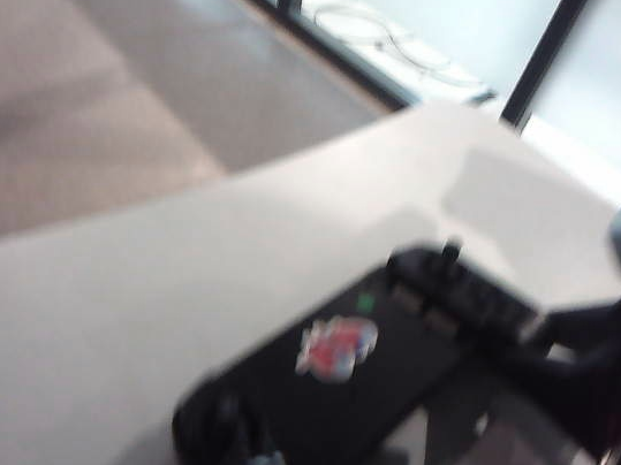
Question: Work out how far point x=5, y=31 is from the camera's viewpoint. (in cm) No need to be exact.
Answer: ~179 centimetres

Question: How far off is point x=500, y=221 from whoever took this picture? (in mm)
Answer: ~446 millimetres

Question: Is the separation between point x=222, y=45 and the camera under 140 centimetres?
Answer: no

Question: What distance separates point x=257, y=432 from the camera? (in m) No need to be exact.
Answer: ~0.24 metres

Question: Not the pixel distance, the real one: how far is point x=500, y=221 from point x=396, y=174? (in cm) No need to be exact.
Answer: ~10 centimetres

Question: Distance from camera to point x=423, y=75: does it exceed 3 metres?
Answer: no

